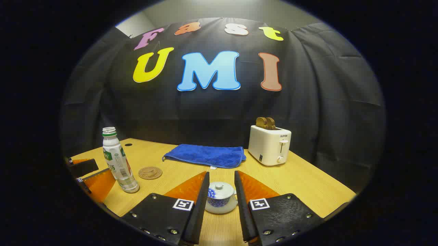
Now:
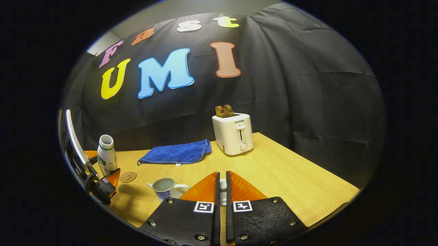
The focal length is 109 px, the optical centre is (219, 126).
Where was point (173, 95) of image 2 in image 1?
[215, 96]
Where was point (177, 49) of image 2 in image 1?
[226, 51]
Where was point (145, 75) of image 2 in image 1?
[189, 68]
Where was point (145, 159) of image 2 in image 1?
[172, 155]
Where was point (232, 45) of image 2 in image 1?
[277, 59]
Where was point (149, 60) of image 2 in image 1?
[194, 54]
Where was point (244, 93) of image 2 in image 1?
[281, 108]
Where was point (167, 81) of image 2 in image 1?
[212, 80]
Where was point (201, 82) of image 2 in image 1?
[245, 90]
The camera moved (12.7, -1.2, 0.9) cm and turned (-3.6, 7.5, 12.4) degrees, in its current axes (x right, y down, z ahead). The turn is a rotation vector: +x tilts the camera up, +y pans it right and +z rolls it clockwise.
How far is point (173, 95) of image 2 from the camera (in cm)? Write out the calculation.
Match in image 1: (215, 96)
Lens distortion: too large to triangulate
Depth by eye ~ 57.8 cm
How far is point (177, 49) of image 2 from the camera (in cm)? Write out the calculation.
Match in image 1: (226, 51)
Lens distortion: too large to triangulate
Depth by eye ~ 52.0 cm
